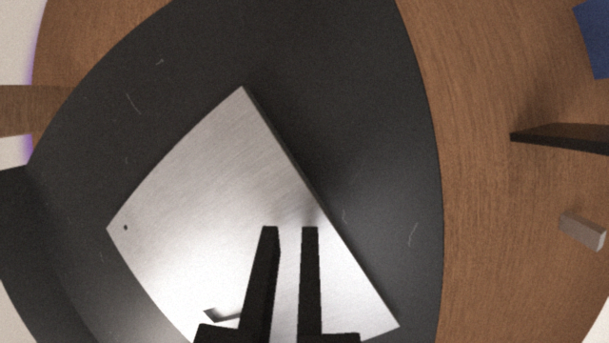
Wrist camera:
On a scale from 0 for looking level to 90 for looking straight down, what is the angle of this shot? about 77 deg
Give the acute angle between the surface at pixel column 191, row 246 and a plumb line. about 90 deg
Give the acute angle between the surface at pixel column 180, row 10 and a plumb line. about 90 deg
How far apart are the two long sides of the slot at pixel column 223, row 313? about 0.02 meters
